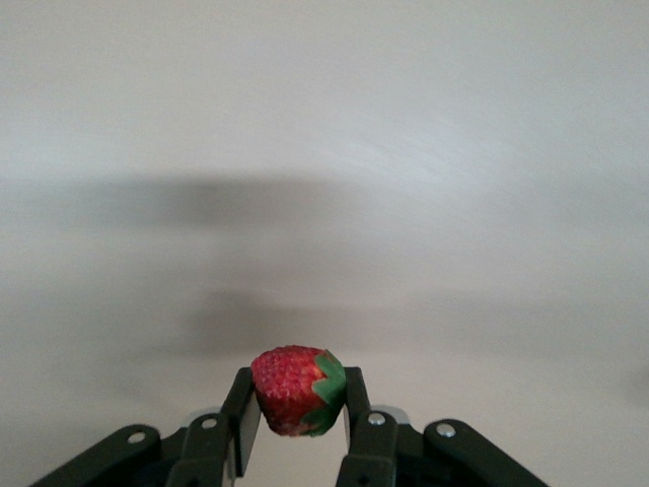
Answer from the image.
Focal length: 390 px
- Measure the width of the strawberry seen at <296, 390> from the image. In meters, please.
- 0.032m
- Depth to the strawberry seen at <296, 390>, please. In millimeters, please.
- 135mm
